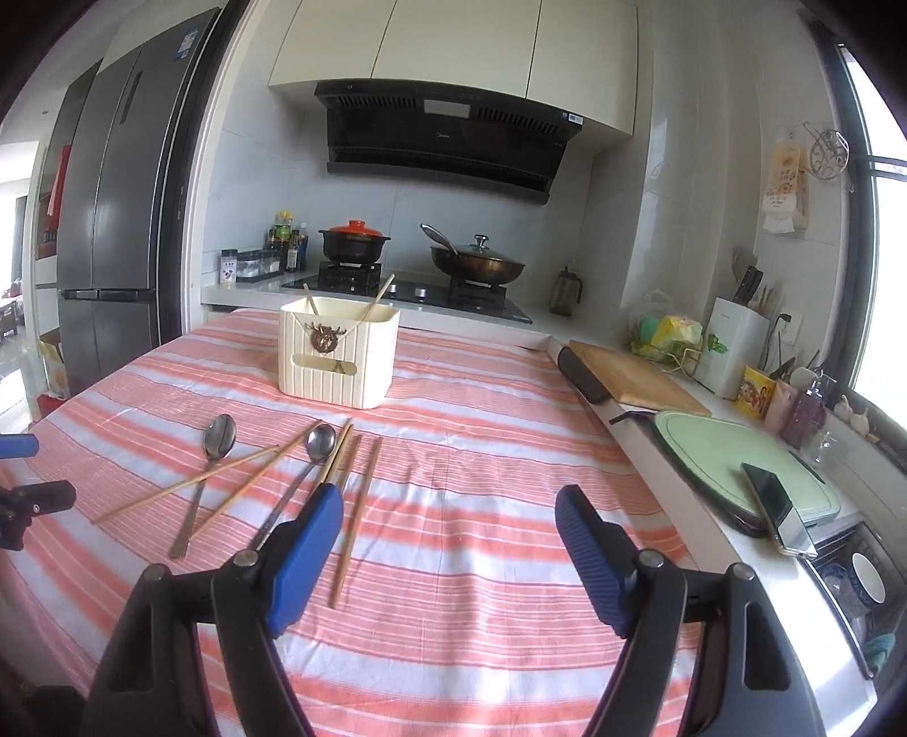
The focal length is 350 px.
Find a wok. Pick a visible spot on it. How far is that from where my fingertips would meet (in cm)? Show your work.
Where the fingertips would meet: pixel (450, 487), depth ≈ 12.9 cm
Wok: pixel (474, 262), depth ≈ 99.3 cm
Ahead = object depth − fingertip depth = 99.3 − 12.9 = 86.4 cm
Right of the fingertips ≈ 7.9 cm
Down from the fingertips ≈ -42.5 cm
Total distance = √(ahead² + right² + down²) = √(86.4² + 7.9² + (-42.5)²) = 96.6 cm
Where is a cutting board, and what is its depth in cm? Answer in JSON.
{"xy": [631, 380], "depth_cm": 57.1}
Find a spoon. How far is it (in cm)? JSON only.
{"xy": [219, 441], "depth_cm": 32.4}
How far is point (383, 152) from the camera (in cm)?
107.5
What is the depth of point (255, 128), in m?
0.797
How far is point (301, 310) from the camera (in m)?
0.496
